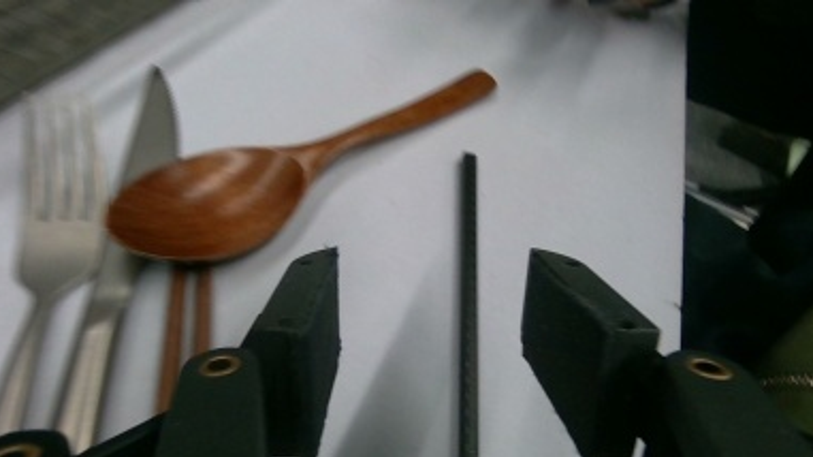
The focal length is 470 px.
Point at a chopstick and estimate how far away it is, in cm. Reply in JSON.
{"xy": [173, 334], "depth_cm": 13.4}
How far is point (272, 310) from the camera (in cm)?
7.7
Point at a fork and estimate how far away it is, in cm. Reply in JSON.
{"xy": [65, 167], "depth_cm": 16.4}
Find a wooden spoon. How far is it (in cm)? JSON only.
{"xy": [212, 203], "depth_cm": 14.6}
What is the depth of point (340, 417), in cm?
13.3
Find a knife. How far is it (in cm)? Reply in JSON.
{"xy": [154, 137], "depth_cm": 17.7}
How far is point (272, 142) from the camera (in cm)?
18.9
